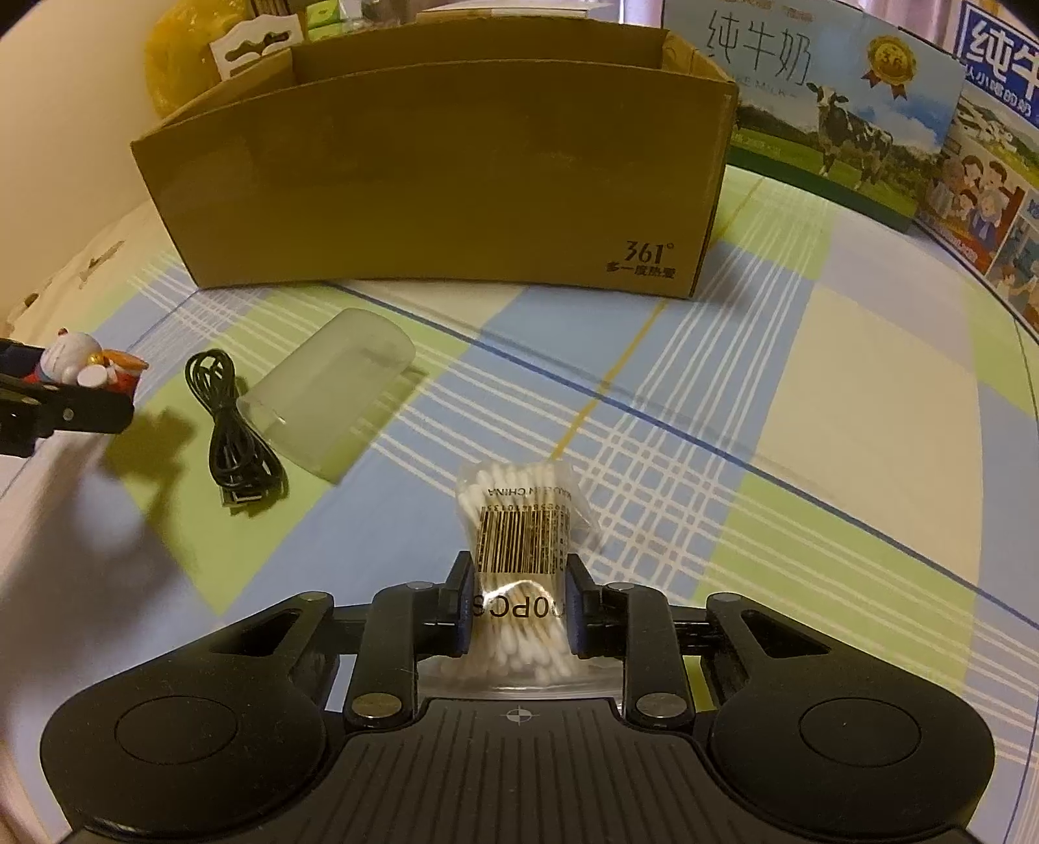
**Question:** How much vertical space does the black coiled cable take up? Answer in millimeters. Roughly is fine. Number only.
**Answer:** 17

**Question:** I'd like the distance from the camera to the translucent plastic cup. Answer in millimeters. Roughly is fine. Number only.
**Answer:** 210

